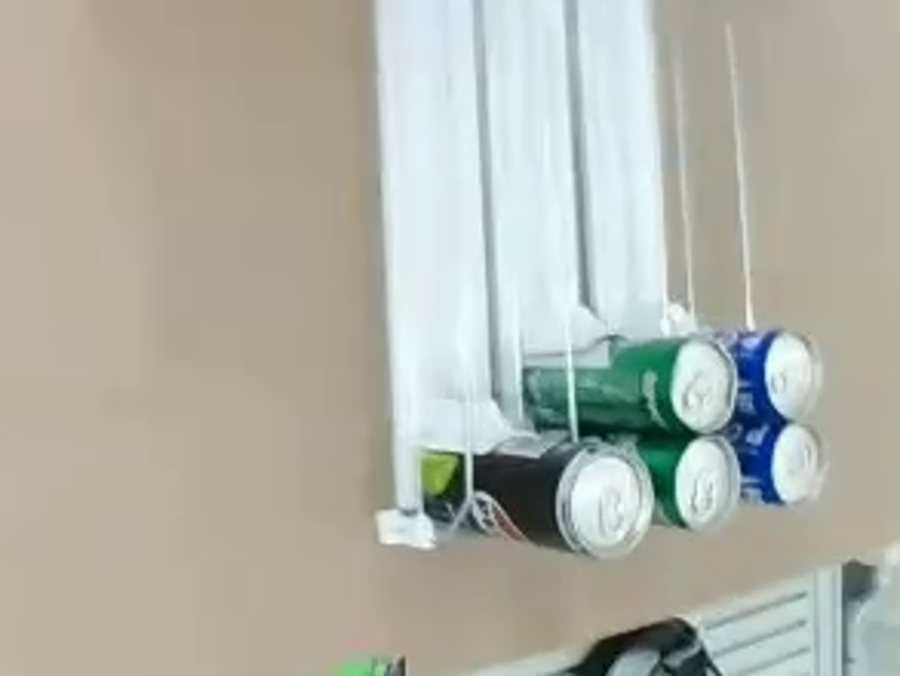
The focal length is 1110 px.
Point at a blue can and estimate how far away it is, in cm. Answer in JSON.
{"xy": [775, 364], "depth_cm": 61.9}
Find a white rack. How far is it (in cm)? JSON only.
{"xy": [517, 26], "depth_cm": 67.9}
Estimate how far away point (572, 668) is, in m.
0.90
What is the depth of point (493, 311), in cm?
66.3
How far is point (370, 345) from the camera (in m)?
0.62
